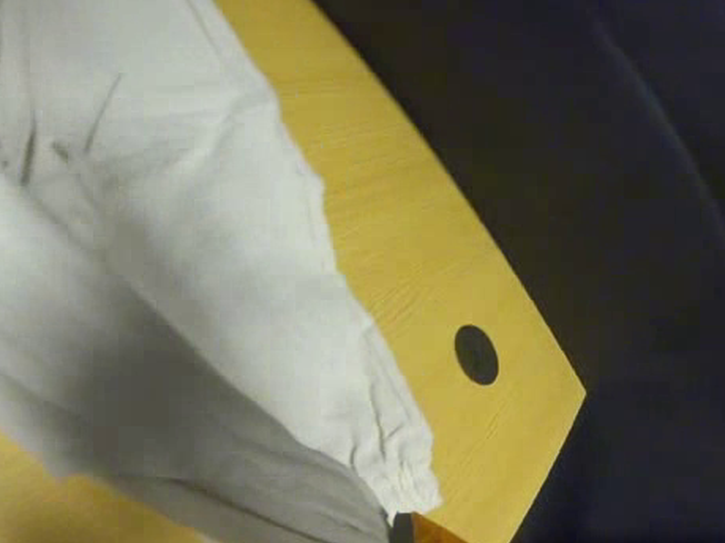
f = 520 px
1. The surface at <394, 321> closer than the spot at <397, 477>? Yes or no?
No.
2. quick check: the surface at <182, 337> or the surface at <533, 27> closer to cam? Tell me briefly.
The nearer one is the surface at <182, 337>.
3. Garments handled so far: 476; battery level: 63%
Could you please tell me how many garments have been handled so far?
476 garments
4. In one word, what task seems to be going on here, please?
Folding
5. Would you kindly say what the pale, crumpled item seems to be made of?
It seems to be made of soft woven fabric.
6. For this image, determine the depth of the surface at <533, 220>. In cm, please. Tell me briefly.
46.6 cm or so.
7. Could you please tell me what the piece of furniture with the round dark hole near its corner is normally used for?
It looks like a table or desk, which is normally used for working at or putting things on.
8. Please determine how far apart the spot at <397, 477> and the surface at <608, 417> are. In cm, please. Tell me briefly.
Around 34.8 cm, point to point.
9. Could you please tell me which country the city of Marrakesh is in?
Marrakesh is in Morocco.
